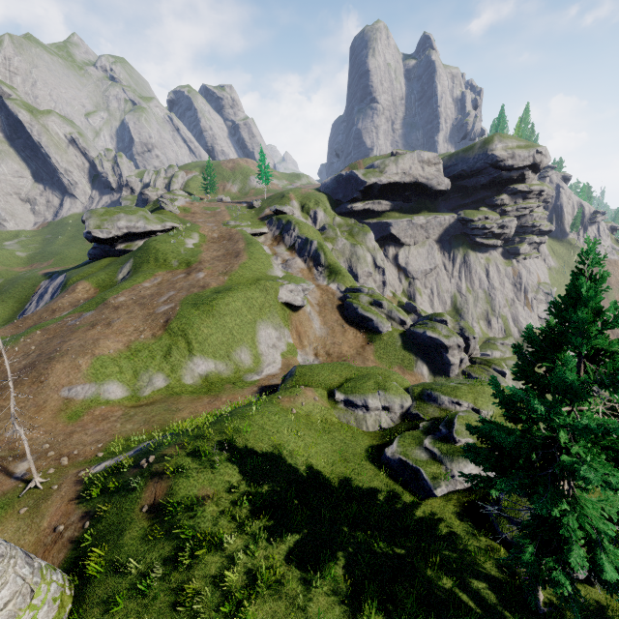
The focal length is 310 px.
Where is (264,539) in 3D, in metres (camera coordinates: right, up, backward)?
(-1.72, -8.80, -11.86)

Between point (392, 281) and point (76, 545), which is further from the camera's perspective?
point (392, 281)

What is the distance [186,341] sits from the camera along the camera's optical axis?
1070 inches

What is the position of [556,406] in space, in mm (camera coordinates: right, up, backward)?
(6593, -2593, -8258)

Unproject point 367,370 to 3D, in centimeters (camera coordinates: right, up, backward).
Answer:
(442, -471, -2375)

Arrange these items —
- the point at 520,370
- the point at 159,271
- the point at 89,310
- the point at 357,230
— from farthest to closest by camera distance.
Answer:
the point at 357,230, the point at 159,271, the point at 89,310, the point at 520,370

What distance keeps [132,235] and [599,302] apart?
5483 centimetres

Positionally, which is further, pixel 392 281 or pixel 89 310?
pixel 392 281

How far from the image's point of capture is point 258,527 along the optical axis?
12.2m

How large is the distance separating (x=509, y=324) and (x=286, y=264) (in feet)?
166

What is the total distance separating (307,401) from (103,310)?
23449 millimetres

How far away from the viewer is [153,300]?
3159cm

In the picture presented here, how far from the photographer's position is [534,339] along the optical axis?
31.7ft

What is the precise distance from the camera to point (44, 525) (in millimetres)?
13648

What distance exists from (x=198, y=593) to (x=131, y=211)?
52679 mm

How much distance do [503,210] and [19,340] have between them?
82.5 metres

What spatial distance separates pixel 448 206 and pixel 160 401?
74.2m

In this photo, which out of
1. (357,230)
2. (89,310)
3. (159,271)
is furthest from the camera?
(357,230)

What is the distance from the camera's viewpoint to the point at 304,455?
52.6 feet

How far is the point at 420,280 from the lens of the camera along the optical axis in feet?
216

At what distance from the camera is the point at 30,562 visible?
1022 cm

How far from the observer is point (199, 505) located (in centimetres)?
1253

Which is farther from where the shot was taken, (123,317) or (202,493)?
(123,317)
